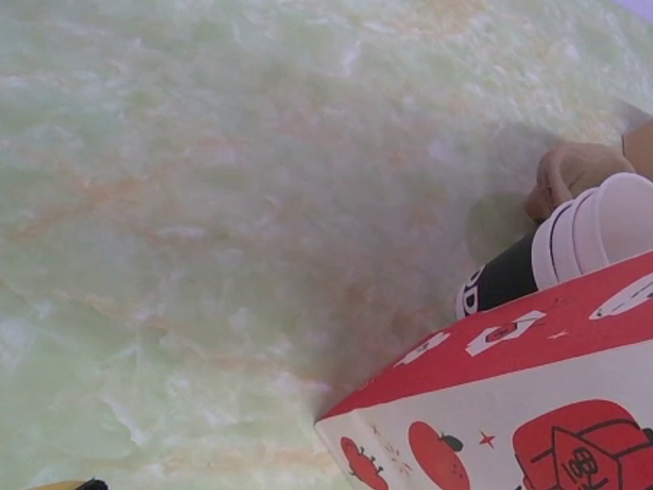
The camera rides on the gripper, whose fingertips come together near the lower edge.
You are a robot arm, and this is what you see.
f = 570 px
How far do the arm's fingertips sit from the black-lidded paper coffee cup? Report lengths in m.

0.284 m

